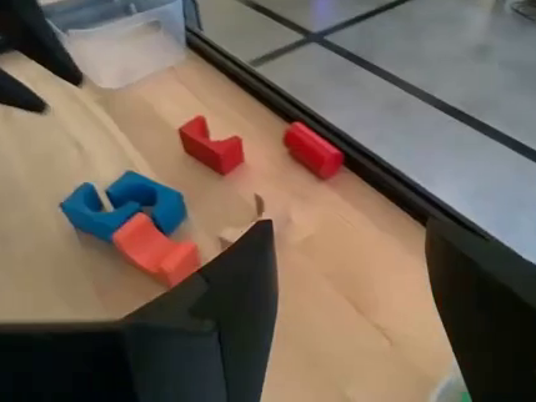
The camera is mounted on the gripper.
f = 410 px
<question>For a person facing the camera, which one is on their left, the blue block located at x=135, y=189 or the red block located at x=219, y=152?
(A) the red block
(B) the blue block</question>
<answer>A</answer>
<question>If you guide a person facing the camera toward the blue block located at x=135, y=189 by clock directions, with 12 straight ahead, is it closer to 9 o'clock or 3 o'clock?
(A) 9 o'clock
(B) 3 o'clock</question>
<answer>B</answer>
